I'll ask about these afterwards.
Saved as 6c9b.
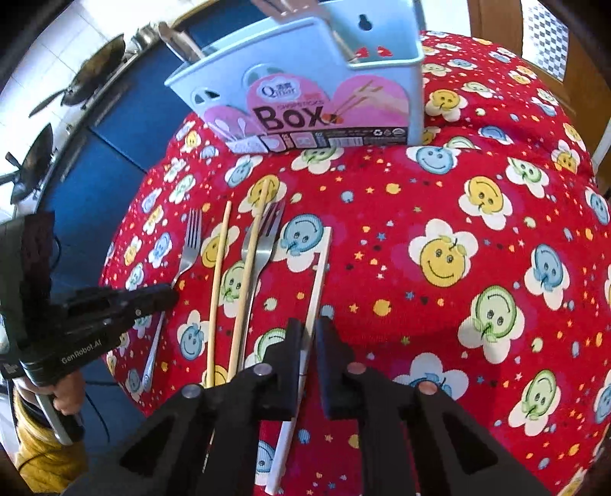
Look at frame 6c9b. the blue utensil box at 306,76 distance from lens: 10.8 cm
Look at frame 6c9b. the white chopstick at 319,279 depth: 13.2 cm
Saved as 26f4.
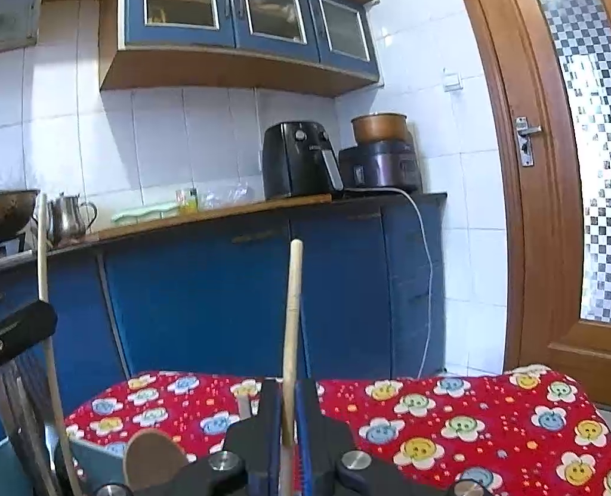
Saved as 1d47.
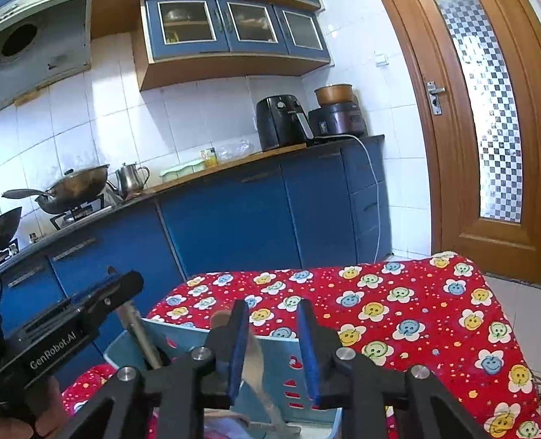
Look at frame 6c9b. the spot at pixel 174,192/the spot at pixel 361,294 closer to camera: The spot at pixel 361,294
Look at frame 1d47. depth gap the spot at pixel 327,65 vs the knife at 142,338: 120.6 cm
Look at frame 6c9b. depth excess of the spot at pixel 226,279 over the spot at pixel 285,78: 4.9 cm
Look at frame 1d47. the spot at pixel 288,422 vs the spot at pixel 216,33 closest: The spot at pixel 288,422
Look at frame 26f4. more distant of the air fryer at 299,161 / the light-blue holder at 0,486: The air fryer
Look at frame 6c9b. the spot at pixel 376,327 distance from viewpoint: 11.3 cm
